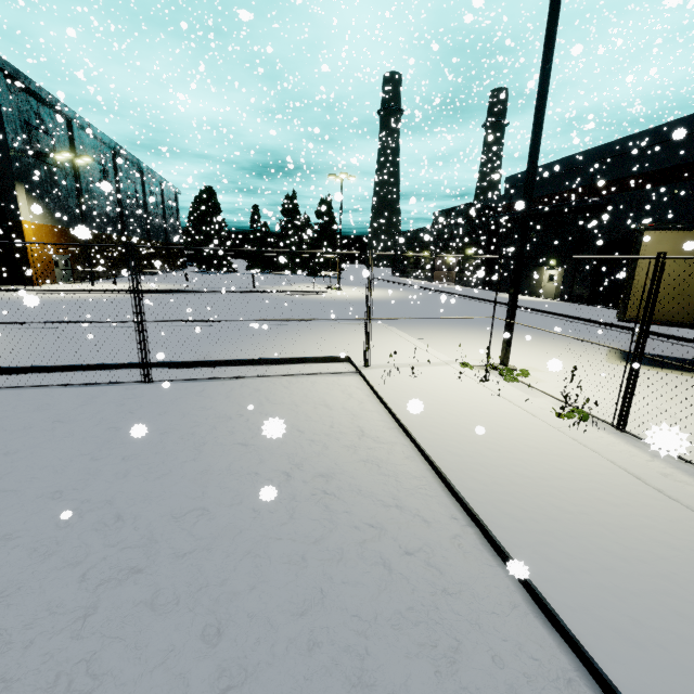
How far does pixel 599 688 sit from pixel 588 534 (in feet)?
4.81

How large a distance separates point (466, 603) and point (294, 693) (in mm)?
1539

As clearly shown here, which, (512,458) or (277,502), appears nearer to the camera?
(277,502)

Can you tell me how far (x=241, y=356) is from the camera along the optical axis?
975 cm

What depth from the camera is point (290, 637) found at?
268 cm

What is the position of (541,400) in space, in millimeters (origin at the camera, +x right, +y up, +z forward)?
(4222, -1164, 7527)

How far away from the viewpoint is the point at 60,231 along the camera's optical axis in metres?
31.9

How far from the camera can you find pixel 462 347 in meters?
12.5

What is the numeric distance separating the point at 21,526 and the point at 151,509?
1.26 m

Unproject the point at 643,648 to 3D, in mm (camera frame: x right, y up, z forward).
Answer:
(2158, -2198, 2525)

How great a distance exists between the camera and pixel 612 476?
459 centimetres

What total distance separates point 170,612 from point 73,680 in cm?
65

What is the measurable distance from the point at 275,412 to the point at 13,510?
3647mm

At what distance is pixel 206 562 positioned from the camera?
3320 millimetres

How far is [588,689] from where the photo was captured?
7.91 feet

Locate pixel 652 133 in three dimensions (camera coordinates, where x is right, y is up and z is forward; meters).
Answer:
(18.47, 12.90, 21.00)

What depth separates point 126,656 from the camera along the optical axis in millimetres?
2525

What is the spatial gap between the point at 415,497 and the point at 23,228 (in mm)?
35515

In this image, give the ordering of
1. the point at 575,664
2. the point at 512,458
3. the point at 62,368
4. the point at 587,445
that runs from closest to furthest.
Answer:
1. the point at 575,664
2. the point at 512,458
3. the point at 587,445
4. the point at 62,368

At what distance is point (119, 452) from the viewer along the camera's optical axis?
5.12m

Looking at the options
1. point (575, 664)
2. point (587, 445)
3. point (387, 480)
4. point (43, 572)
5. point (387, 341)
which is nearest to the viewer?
point (575, 664)

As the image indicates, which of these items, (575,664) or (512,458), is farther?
(512,458)
